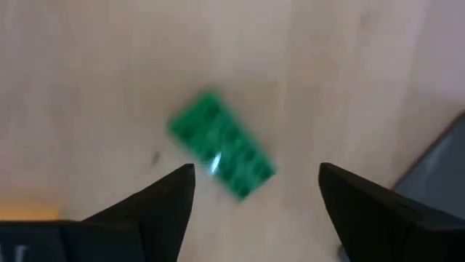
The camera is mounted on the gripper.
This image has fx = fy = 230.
Input: Which direction, up or down in its own view, must the hand go to point right at the green block at 205,127?
Output: up
Input: Project the fingertip-to-green block at 205,127 vector onto the approach axis: how long is it? [millimeters]
Output: ~19 mm
Input: Checking alignment with the green block at 205,127: does the arm go left or right?
Output: left
